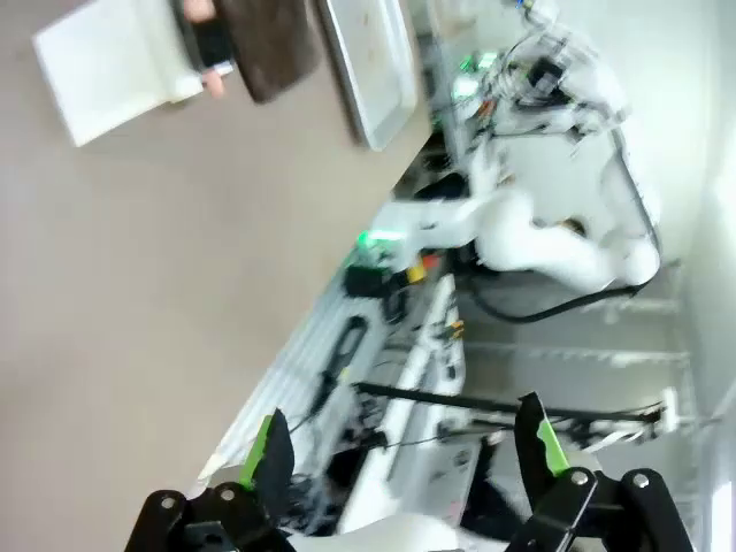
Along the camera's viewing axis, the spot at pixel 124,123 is 0.297 meters out.
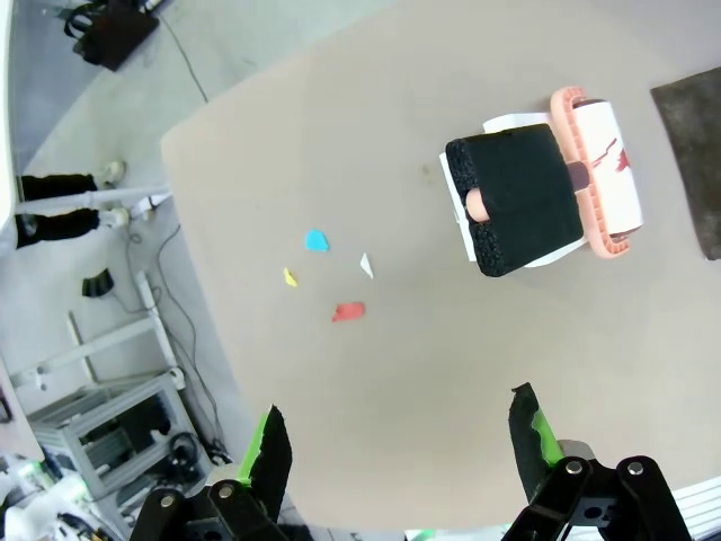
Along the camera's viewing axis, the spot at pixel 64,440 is 1.150 meters out.
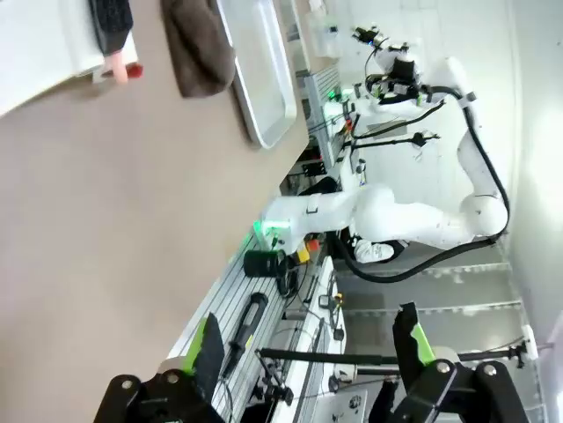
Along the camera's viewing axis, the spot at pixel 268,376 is 0.750 meters out.
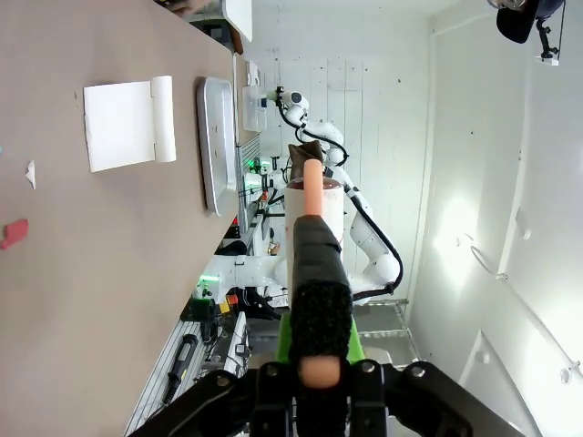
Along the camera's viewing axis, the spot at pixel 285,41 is 3.522 meters out.
